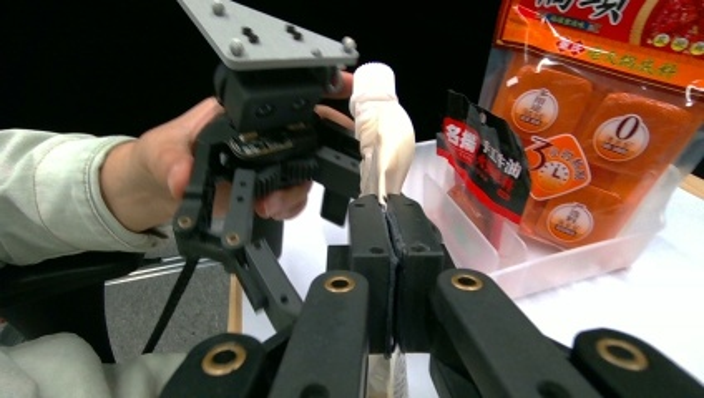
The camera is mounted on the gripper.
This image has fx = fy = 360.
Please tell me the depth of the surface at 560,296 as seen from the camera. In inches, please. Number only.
12.0
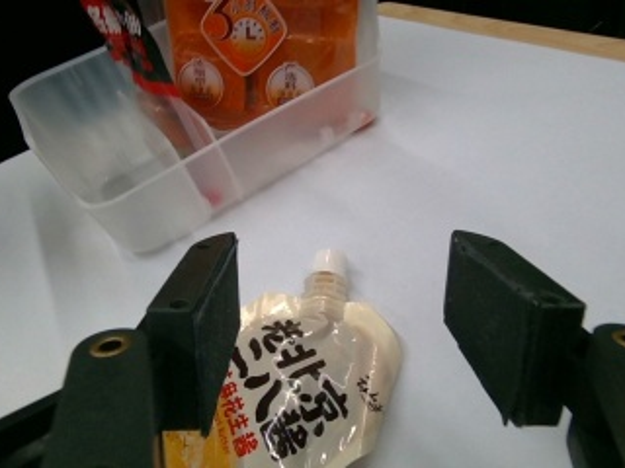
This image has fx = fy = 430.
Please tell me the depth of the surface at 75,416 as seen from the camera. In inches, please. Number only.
2.1
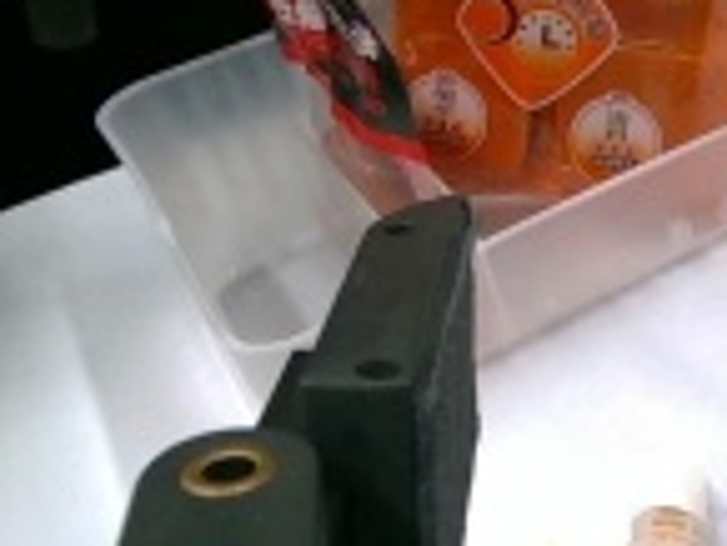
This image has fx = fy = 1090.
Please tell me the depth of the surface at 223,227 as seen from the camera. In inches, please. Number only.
18.3
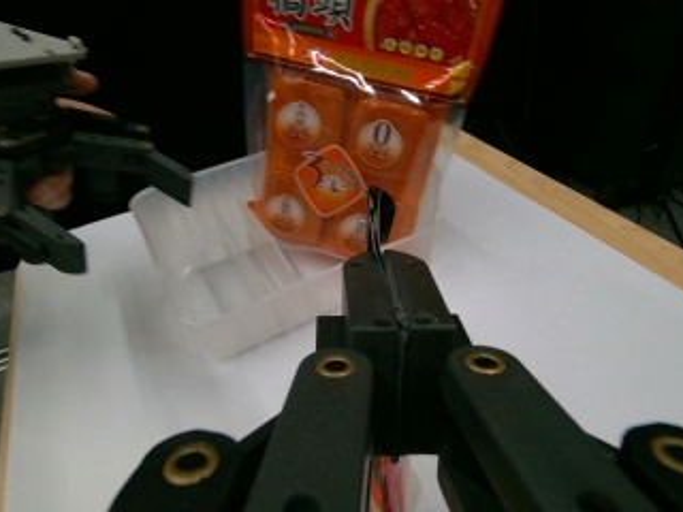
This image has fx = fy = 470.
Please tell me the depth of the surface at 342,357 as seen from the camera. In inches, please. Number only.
2.9
